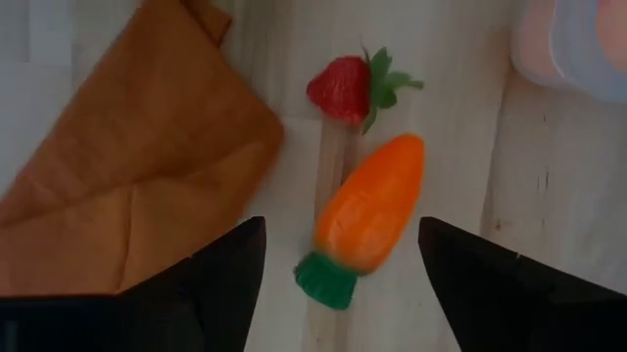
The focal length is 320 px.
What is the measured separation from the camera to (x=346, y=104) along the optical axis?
14.5 cm

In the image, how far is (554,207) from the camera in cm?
17.1

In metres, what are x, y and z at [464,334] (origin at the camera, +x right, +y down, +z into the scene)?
(0.038, 0.040, 0.081)

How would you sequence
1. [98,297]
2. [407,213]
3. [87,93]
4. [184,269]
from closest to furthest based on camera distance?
[98,297]
[184,269]
[407,213]
[87,93]

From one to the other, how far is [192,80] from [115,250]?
0.307ft

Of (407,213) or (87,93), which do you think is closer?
(407,213)

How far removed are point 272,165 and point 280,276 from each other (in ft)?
0.21

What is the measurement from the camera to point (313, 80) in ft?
0.51

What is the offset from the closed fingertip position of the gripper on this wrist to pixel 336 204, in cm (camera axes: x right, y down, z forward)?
(-0.1, -0.7, 3.4)

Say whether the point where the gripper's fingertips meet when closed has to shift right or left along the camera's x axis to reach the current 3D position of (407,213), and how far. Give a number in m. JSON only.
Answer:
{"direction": "right", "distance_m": 0.031}

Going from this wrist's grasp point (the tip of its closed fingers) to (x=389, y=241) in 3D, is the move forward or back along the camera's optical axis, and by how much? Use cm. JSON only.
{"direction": "forward", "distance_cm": 3.2}

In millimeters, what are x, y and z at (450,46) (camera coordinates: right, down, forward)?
(69, -68, 161)

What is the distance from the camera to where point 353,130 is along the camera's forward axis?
169 mm

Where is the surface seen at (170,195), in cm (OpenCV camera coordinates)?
(-6.8, 0.8, 14.9)

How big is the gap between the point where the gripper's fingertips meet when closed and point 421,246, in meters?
0.03

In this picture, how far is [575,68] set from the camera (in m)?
0.10

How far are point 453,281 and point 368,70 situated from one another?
97 mm

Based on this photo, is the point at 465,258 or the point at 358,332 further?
the point at 358,332

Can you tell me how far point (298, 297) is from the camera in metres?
0.19

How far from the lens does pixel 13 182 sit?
0.585ft

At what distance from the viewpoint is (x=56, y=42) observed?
174mm

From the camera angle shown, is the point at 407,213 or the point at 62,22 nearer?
the point at 407,213

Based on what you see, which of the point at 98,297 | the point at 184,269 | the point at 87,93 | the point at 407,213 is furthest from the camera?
the point at 87,93

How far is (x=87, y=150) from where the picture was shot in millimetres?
168

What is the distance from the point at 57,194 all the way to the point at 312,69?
0.15 meters

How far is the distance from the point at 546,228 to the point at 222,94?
0.620 ft

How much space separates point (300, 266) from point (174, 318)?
10.7 cm
